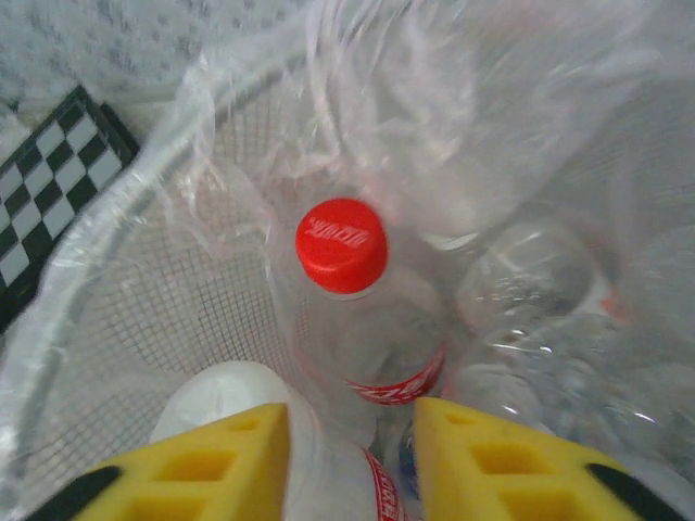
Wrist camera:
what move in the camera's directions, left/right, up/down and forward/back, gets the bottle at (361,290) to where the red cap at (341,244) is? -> Left: 0.6 centimeters, then up: 1.5 centimeters, then back: 0.8 centimeters.
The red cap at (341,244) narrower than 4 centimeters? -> Yes.
